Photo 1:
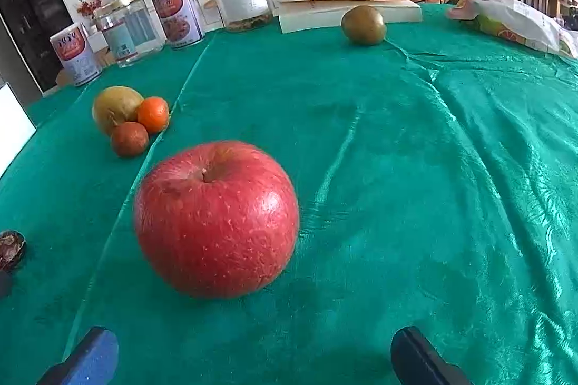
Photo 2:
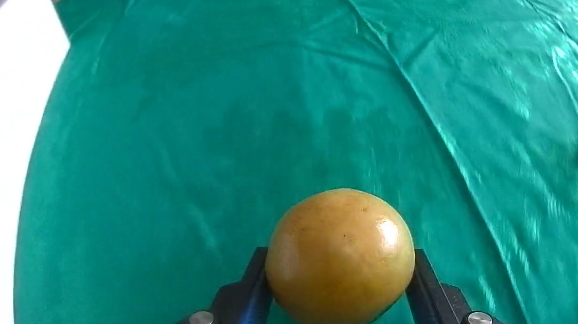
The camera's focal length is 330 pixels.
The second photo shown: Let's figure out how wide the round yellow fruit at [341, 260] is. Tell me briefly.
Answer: The round yellow fruit at [341, 260] is roughly 4.4 centimeters across.
